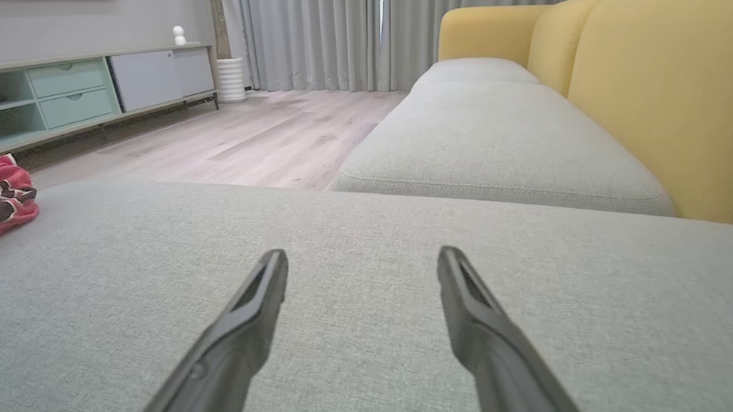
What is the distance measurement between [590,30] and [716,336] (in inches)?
52.06

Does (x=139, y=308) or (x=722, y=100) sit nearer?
(x=139, y=308)

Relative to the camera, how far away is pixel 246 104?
322.2cm

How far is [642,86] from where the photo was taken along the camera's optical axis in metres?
0.789

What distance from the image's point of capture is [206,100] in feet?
10.743

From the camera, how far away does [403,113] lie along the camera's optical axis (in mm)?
970

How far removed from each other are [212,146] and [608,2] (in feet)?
6.174

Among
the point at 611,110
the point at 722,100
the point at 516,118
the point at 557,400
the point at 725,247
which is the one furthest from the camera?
the point at 611,110

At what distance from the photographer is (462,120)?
2.715ft

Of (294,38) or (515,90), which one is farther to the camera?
(294,38)

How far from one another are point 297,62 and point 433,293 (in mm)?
3933

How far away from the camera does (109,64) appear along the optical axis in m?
2.078

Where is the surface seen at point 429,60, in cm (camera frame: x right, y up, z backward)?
(58.0, 133.2, -352.2)

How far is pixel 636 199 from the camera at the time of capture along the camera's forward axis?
0.552m

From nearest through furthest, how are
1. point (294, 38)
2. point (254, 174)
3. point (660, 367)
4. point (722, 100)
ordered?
point (660, 367) < point (722, 100) < point (254, 174) < point (294, 38)

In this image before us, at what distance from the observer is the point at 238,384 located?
0.230 ft

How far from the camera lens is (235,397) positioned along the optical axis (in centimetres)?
6.8

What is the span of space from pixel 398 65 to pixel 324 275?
3604mm

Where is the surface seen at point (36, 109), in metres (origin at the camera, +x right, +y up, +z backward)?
(-1.598, 0.469, -1.745)

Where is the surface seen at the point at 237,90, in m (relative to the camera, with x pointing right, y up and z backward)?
(-1.140, 1.020, -3.317)

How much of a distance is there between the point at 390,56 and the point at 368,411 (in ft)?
12.208

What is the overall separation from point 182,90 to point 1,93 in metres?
1.053

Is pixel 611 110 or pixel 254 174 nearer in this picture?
pixel 611 110
